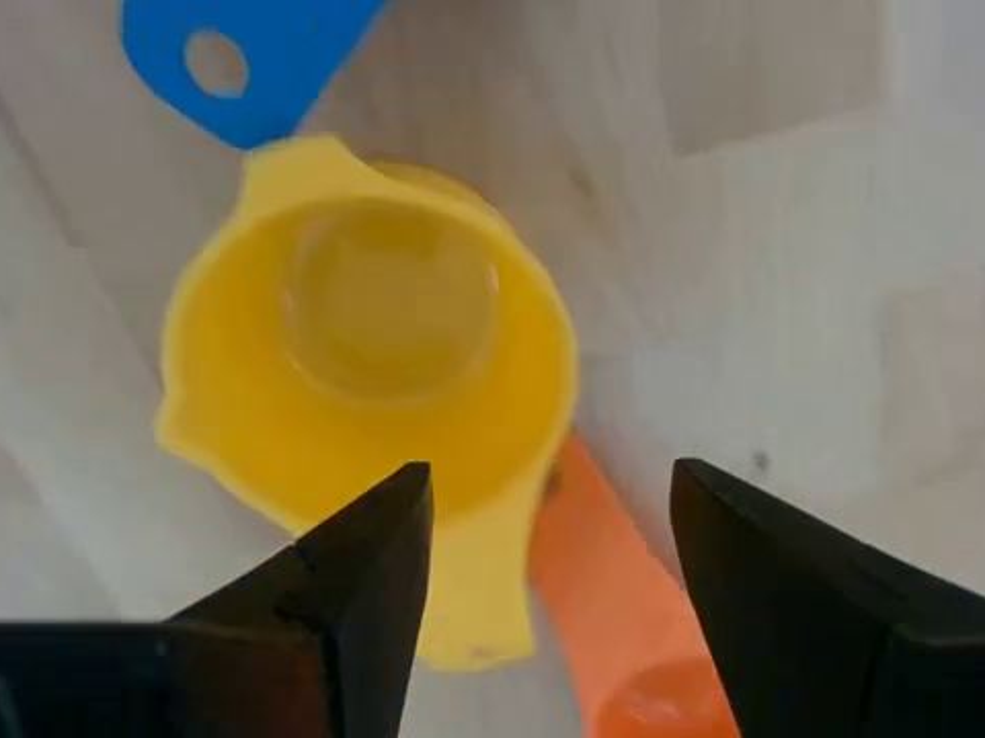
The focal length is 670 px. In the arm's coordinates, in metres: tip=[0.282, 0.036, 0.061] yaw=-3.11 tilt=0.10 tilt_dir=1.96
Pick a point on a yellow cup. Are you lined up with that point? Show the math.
Yellow cup: pixel (372, 337)
Going straight down, the gripper lands at: (524, 377)
Error right in the picture ≈ -0.036 m
Error up in the picture ≈ 0.000 m
Picture right, in the arm's axes = (cos(yaw), sin(yaw)) = (cos(-3.11), sin(-3.11)) = (-1.000, -0.032)
Picture up, in the arm's axes = (-sin(yaw), cos(yaw)) = (0.032, -1.000)
Move = error right × picture right + error up × picture up = -0.036 × (-1.000, -0.032) + 0.000 × (0.032, -1.000) = (0.036, 0.001) m
Target = tip + move = (0.282, 0.036) + (0.036, 0.001) = (0.318, 0.037) m
Length of the move = √(0.036² + 0.001²) = 0.036 m
Lined up (within 0.02 m)? 0.036 ≥ 0.02, so no
